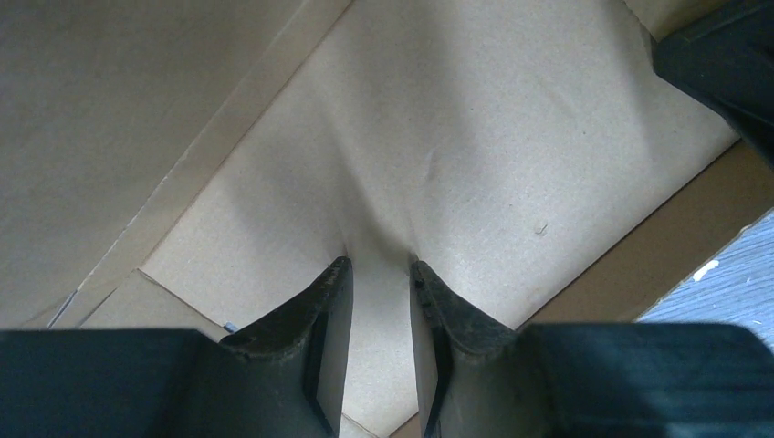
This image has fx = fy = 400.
forward gap from the gripper tips along the gripper's axis to the cardboard near <474, 139> (centimetres): 2.6
the cardboard near <474, 139> left or right of hand: right
